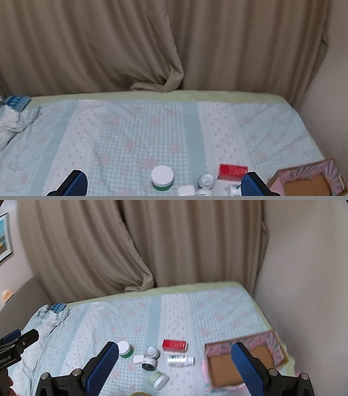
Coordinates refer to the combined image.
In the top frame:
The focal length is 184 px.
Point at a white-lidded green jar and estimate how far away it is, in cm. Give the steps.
Pixel: (162, 178)
Endpoints: (151, 178), (174, 178)
Apparent size = 174 - 151 = 23 px
Physical size ≈ 7.0 cm
Depth = focal length * physical size / apparent size = 184 * 7.0 / 23 = 56.0 cm
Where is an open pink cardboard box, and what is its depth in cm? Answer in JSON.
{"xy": [310, 191], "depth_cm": 51.6}
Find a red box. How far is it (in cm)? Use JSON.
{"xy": [233, 171], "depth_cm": 57.6}
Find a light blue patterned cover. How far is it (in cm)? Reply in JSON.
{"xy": [117, 146], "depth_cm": 65.7}
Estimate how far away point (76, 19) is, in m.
0.651
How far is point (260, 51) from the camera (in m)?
0.828
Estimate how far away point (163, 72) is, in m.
0.864
